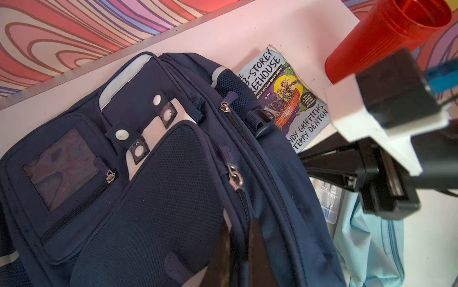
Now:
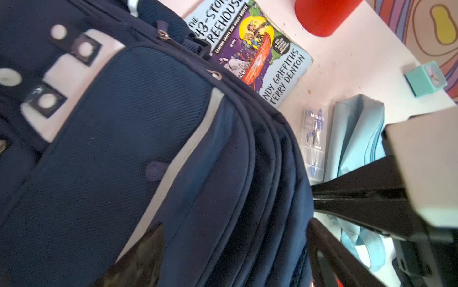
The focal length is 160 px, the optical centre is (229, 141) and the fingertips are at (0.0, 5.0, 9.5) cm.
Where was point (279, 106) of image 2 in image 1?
[301, 151]
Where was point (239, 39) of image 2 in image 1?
[273, 92]
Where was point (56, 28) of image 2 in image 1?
[157, 97]
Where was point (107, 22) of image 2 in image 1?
[184, 96]
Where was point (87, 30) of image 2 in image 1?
[173, 99]
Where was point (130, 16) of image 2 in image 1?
[208, 86]
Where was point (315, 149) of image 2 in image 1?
[331, 194]
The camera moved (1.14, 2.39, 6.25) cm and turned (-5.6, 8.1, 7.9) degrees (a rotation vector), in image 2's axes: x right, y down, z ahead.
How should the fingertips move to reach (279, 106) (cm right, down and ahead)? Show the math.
In image 1: (301, 151)
Lens distortion: small, but non-square pixels can throw off triangulation
Depth by eye ≈ 28.3 cm
Right of the camera ≈ 8.8 cm
Down from the camera ≈ -5.8 cm
Offset = (right, down, depth) - fingertips = (8.8, -5.8, 28.3) - (0.0, 5.0, 9.5) = (8.8, -10.8, 18.8) cm
Between the fingers? no
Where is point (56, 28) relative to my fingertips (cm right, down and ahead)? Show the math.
In image 1: (157, 97)
Lens distortion: small
Without the rotation = (157, 97) rotated by (5.6, -8.1, -7.9) degrees = (118, 89)
Shift in x = 118 - 56 = 62 px
Pixels from centre = 118 - 229 = -111 px
Depth = (focal length * move right - pixels from centre * move ahead) / shift = (160 * 1.14 - (-111) * 6.25) / 62 = (182.4 - (-693.75)) / 62 = 876.15 / 62 = 14.1 cm
Right of the camera ≈ -15.3 cm
Down from the camera ≈ -9.3 cm
Offset = (right, down, depth) - fingertips = (-15.3, -9.3, 14.1) - (0.0, 5.0, 9.5) = (-15.3, -14.3, 4.6) cm
Between the fingers? no
